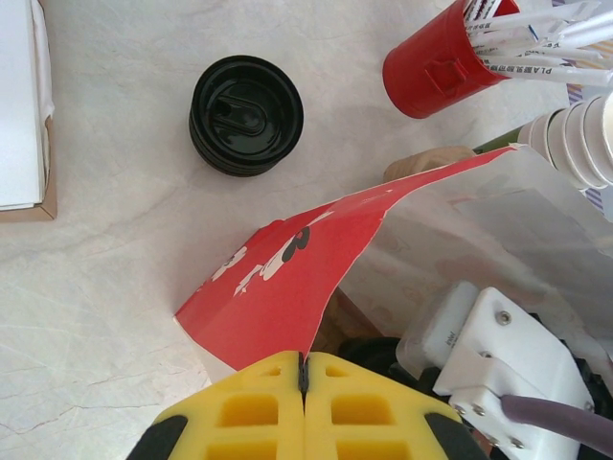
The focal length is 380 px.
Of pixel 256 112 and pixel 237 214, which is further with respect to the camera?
pixel 237 214

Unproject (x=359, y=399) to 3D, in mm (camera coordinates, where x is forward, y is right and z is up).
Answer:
(70, 11, -31)

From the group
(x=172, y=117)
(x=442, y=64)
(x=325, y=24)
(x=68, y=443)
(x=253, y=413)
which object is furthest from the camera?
(x=325, y=24)

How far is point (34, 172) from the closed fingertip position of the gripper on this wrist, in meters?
0.229

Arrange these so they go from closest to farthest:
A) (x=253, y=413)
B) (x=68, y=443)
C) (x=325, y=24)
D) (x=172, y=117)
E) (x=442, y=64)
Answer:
(x=253, y=413) < (x=68, y=443) < (x=172, y=117) < (x=442, y=64) < (x=325, y=24)

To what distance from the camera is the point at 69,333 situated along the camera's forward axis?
278 millimetres

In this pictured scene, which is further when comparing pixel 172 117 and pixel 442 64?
pixel 442 64

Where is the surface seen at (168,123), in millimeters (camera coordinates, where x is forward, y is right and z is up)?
(325, -116, 94)

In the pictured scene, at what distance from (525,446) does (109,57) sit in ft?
1.213

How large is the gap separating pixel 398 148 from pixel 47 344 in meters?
0.389

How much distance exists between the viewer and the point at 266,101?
12.60 inches

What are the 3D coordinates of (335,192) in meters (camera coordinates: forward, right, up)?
(0.395, 0.036, 0.041)

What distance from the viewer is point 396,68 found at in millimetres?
421

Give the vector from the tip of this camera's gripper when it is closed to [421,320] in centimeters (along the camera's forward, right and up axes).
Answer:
(6.0, 4.8, -0.1)

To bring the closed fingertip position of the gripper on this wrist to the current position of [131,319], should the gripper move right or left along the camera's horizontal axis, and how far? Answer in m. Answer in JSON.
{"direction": "left", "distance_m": 0.136}

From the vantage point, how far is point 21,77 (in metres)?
0.234

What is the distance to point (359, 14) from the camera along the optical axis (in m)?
0.434

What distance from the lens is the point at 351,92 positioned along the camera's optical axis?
0.418 m

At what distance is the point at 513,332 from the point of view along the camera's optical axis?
0.143 metres

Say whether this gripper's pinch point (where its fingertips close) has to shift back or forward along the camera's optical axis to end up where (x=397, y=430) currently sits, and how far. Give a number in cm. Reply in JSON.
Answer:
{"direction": "back", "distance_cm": 3.4}

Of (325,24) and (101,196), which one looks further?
(325,24)

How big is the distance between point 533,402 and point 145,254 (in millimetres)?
279

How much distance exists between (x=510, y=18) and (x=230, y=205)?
0.891 ft

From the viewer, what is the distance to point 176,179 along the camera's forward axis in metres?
0.324

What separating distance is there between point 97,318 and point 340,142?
11.11 inches

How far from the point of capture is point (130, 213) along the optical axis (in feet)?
1.002

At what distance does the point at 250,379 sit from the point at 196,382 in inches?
10.64
